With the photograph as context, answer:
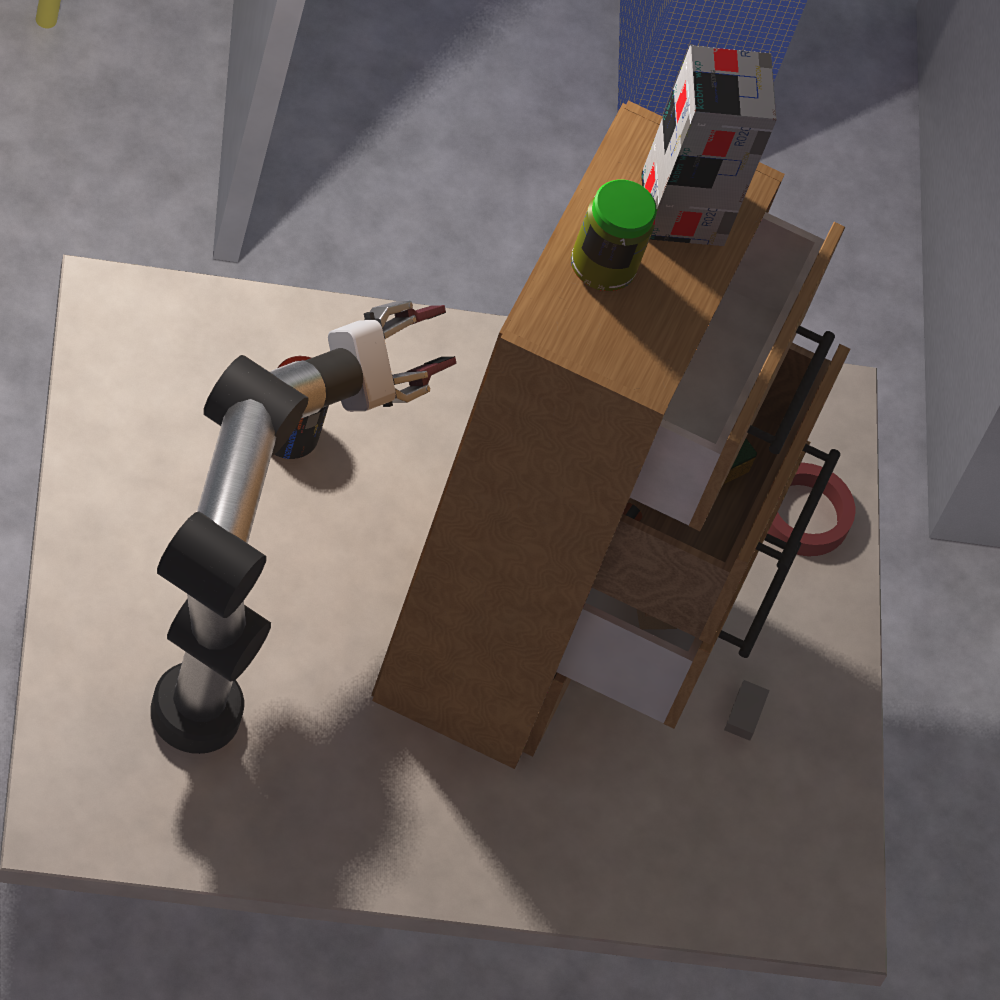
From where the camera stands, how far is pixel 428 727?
15.021 feet

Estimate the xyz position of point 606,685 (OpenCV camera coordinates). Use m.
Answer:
(0.106, 0.184, 4.418)

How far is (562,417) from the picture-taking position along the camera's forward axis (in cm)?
407.4

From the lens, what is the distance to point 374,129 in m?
5.833

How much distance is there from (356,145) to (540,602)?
1612mm

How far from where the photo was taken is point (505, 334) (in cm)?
402.2

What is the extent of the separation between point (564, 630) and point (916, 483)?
1452mm

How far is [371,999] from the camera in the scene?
203.56 inches

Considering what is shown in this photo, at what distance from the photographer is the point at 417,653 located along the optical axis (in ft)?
14.694

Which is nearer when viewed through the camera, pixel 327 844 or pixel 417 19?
pixel 327 844

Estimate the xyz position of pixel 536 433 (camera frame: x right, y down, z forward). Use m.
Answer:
(0.034, -0.061, 4.109)

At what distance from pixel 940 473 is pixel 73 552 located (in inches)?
56.89

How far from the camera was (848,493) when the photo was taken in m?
4.806

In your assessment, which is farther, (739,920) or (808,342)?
(808,342)

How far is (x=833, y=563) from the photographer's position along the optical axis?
4784 mm

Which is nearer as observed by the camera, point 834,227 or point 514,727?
point 834,227

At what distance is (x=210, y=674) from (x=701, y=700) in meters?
0.559
